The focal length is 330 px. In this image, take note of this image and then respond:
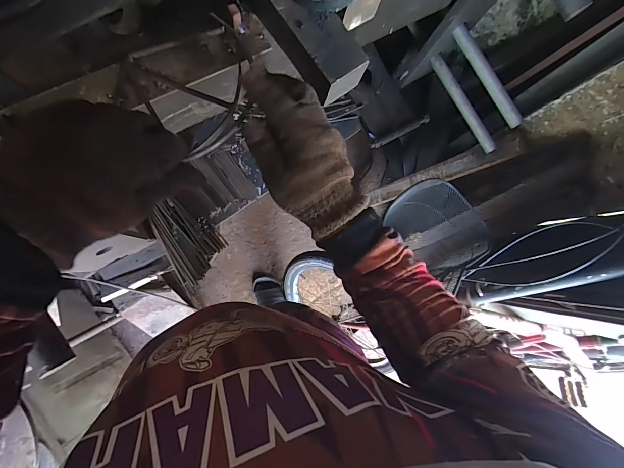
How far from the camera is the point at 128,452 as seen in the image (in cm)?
21.7

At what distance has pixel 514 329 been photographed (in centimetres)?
95.0

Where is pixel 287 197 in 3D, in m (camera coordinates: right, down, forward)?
(-0.024, -0.035, 0.315)

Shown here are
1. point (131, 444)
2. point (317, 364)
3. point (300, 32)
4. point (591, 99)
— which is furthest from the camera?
point (591, 99)

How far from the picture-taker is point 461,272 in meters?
0.710

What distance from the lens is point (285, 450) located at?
0.644 feet

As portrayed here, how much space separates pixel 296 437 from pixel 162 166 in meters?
0.208

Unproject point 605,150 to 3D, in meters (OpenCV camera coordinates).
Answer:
(0.635, -0.180, 0.718)

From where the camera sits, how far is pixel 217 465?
0.642 feet

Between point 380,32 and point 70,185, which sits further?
point 380,32

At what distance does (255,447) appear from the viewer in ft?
0.663

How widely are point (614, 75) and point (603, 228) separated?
12.77 inches

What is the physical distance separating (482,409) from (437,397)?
0.046 meters

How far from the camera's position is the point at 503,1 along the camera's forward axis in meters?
0.862

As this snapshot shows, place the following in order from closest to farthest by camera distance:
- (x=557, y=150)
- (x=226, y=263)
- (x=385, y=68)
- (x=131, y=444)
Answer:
(x=131, y=444), (x=557, y=150), (x=385, y=68), (x=226, y=263)

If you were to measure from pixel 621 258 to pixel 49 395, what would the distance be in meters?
1.180

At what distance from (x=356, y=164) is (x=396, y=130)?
36.7cm

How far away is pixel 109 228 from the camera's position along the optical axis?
24.5 cm

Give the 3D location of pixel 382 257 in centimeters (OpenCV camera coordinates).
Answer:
(6.9, 2.3, 32.4)

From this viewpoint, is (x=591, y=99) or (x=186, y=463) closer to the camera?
(x=186, y=463)

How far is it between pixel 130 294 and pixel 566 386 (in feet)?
4.370

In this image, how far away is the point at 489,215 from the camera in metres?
0.934

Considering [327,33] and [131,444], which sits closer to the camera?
[131,444]
